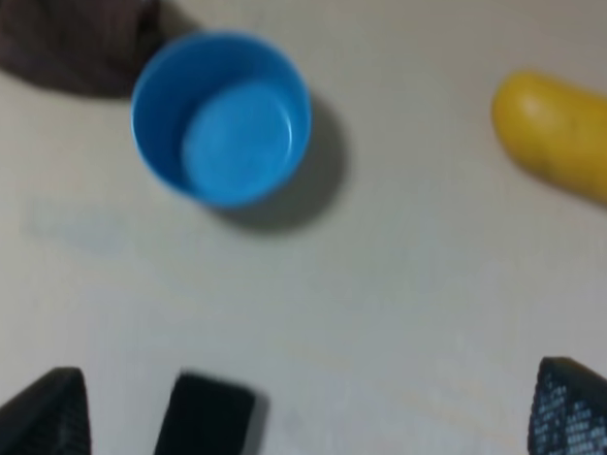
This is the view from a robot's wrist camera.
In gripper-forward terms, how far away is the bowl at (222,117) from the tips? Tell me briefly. I'd say 34.8 centimeters.
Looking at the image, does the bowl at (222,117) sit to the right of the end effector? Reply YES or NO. NO.
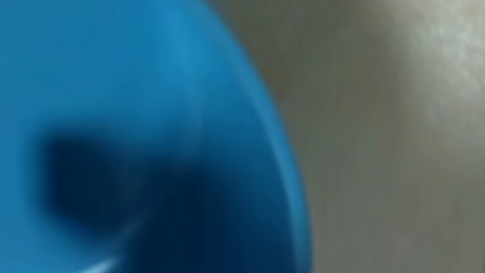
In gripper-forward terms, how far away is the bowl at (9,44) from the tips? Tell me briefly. I'd say 3.5 centimeters.
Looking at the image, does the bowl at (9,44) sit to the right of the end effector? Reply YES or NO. NO.
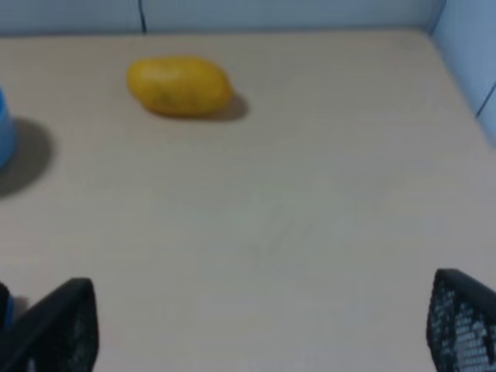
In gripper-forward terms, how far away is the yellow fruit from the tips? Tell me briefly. I'd say 41.3 centimeters.
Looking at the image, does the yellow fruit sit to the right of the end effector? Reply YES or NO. NO.
